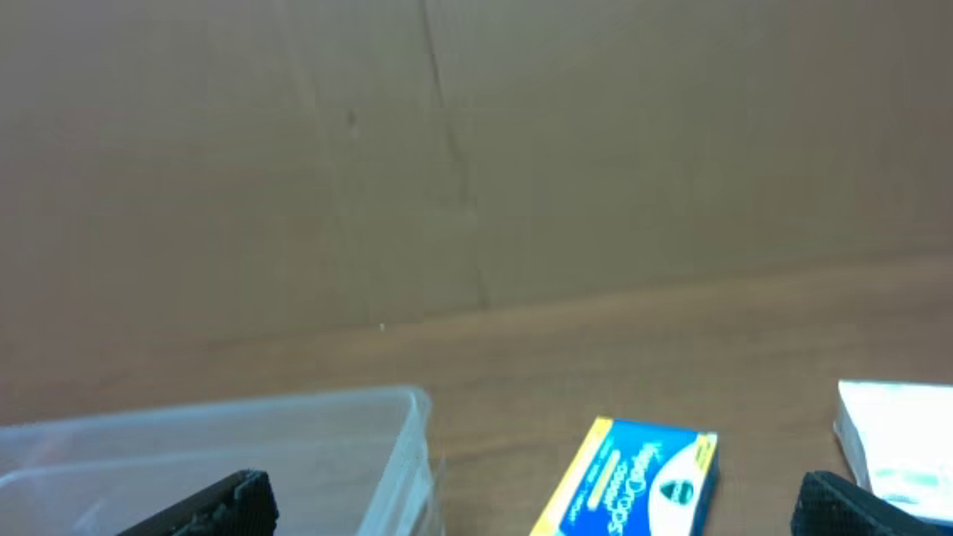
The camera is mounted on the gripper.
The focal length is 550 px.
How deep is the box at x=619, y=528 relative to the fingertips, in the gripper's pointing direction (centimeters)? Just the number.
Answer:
14.2
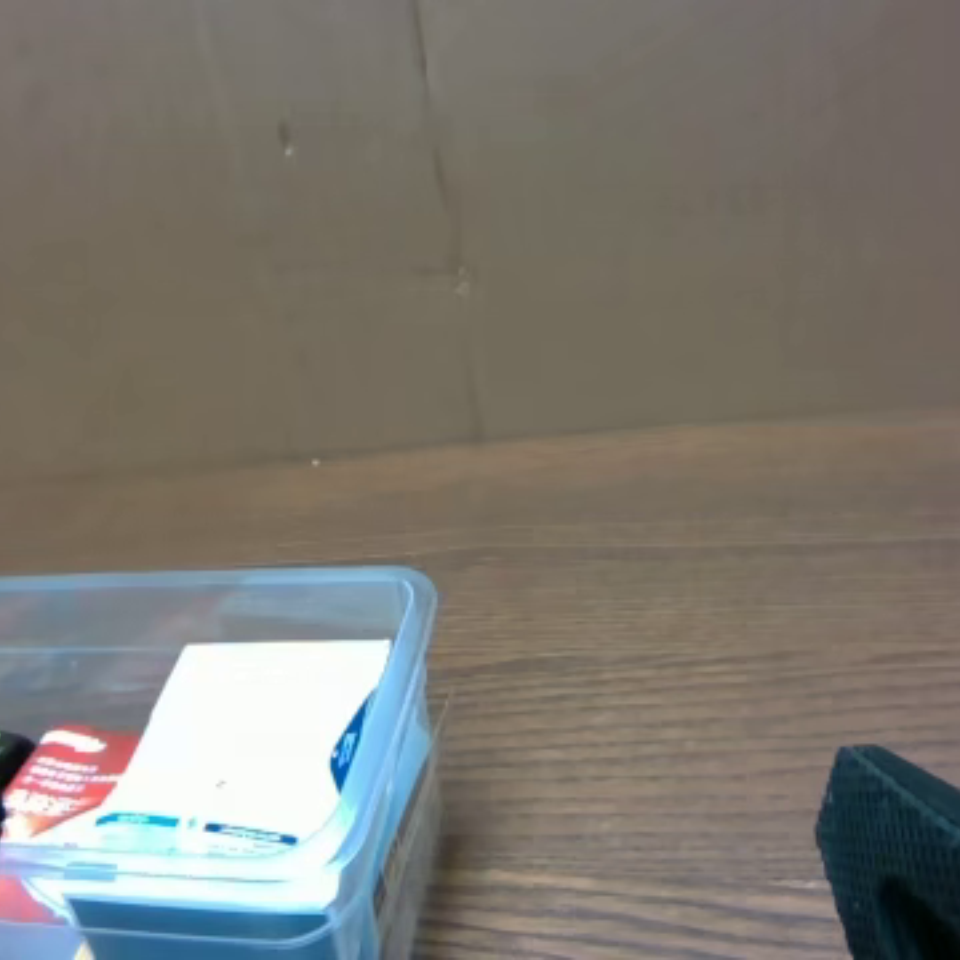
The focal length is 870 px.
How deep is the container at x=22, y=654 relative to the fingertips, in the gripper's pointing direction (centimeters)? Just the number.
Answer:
23.5
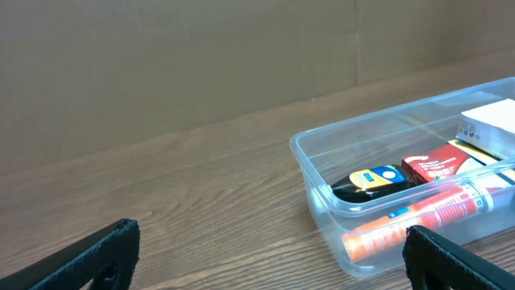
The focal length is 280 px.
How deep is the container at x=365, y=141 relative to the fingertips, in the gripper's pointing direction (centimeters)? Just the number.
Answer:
22.5
